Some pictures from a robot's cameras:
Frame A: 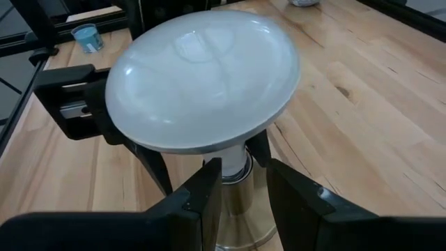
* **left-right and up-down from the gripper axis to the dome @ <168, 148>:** 3.4 centimetres left and 1.4 centimetres up
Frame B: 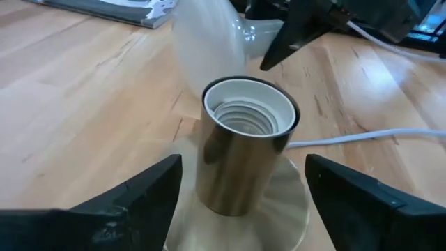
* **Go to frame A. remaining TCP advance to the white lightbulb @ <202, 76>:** 1.2 centimetres
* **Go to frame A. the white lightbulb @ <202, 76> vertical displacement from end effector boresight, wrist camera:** 4.1 centimetres up
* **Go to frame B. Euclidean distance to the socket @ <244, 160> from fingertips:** 0.8 centimetres
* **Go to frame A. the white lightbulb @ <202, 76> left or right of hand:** Left
